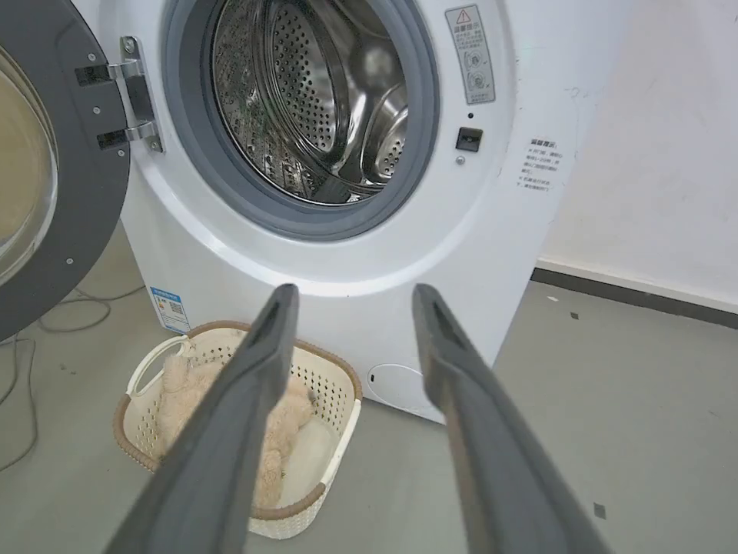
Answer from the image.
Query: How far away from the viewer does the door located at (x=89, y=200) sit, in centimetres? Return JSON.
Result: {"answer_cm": 44.7}
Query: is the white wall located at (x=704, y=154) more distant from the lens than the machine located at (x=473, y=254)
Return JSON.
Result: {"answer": true}
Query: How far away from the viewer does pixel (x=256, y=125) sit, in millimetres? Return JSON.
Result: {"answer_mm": 756}
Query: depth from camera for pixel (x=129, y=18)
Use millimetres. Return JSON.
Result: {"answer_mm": 410}
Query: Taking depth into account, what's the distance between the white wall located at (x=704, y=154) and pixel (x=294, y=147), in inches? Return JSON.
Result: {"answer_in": 32.0}
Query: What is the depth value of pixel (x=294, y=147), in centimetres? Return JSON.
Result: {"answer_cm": 81.1}
